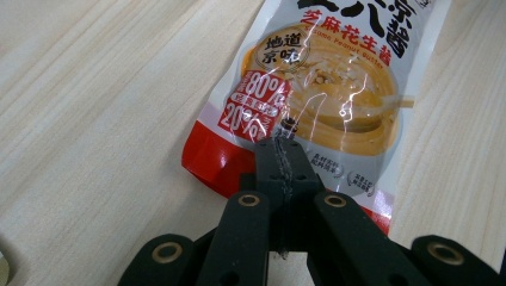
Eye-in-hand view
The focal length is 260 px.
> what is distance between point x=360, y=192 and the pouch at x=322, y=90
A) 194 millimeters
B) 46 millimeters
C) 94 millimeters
B) 46 millimeters
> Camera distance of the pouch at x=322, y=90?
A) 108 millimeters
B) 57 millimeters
A) 108 millimeters
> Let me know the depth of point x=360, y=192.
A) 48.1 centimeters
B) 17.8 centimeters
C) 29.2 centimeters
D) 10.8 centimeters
D) 10.8 centimeters
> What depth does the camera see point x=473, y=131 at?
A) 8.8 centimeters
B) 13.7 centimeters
B) 13.7 centimeters
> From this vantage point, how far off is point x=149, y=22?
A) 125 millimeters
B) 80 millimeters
A) 125 millimeters
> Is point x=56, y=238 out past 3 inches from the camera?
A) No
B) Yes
B) Yes
